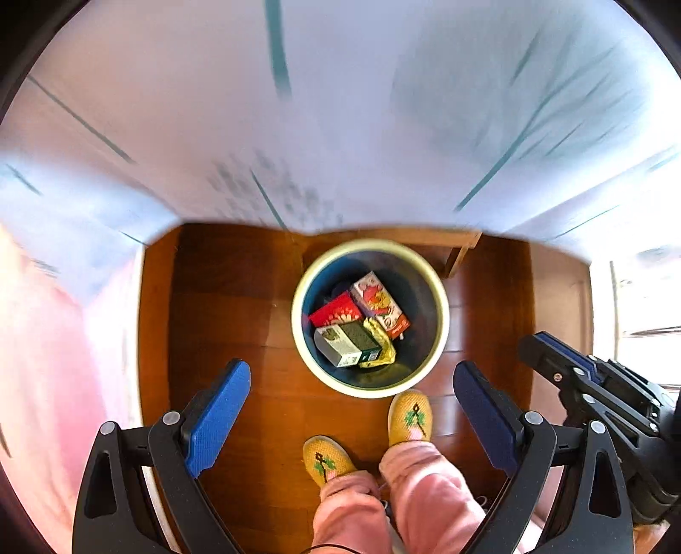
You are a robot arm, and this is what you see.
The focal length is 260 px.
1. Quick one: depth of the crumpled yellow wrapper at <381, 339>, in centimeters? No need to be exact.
About 46 cm.
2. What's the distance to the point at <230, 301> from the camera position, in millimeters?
About 594 mm.
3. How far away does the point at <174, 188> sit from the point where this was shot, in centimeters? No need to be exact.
About 10 cm.
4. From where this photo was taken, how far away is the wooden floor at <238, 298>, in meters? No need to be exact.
About 0.60 m.
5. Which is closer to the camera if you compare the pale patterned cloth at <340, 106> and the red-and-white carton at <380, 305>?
The pale patterned cloth.
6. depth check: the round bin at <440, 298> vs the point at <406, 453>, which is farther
The point at <406, 453>.
